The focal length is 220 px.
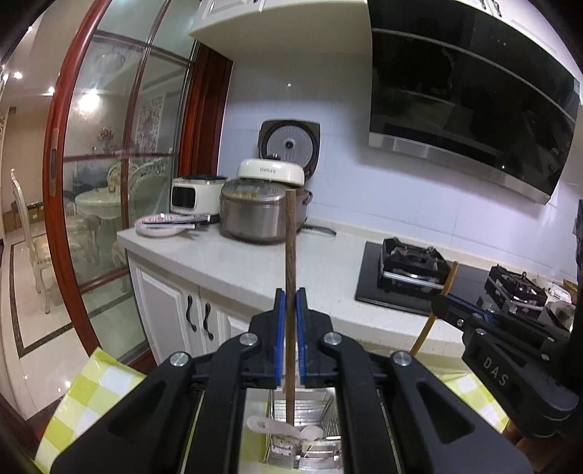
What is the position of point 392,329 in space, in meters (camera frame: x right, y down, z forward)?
(0.181, 0.160, 0.351)

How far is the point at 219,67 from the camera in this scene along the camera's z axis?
0.89 m

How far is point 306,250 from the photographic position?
689mm

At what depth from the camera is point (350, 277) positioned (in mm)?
539

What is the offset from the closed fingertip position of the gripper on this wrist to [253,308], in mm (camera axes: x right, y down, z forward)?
(-83, 115, 346)

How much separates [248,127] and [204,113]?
0.880 feet

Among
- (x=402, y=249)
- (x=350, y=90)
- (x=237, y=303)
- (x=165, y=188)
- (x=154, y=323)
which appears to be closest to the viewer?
(x=237, y=303)

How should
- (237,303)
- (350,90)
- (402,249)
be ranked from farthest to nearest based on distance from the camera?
(350,90), (402,249), (237,303)

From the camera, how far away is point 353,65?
2.387 feet

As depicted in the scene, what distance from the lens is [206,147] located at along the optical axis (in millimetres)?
1026

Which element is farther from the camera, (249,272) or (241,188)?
(241,188)

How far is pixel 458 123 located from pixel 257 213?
739 millimetres

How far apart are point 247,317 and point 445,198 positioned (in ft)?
2.77

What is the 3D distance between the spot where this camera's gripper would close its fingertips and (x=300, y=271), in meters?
0.42

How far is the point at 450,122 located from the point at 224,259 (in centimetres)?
83.1

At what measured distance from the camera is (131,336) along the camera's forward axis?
2.923 ft

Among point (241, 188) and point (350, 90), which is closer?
point (241, 188)

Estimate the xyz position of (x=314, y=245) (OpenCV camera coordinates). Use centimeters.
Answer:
(7.8, 1.7, 73.9)

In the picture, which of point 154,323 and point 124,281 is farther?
point 124,281

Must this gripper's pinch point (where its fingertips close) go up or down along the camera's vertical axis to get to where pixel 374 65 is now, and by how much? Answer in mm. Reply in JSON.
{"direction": "up", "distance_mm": 588}

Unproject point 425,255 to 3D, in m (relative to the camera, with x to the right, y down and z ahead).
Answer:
(0.397, 0.044, 0.581)

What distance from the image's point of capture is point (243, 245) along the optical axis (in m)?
0.67

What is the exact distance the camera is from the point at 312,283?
49.6 centimetres

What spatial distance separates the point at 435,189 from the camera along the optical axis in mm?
755

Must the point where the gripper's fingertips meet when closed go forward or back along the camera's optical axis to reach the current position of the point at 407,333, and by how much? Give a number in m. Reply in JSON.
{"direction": "forward", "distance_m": 0.210}

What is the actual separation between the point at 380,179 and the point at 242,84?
82.3cm

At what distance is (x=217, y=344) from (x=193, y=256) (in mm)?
260
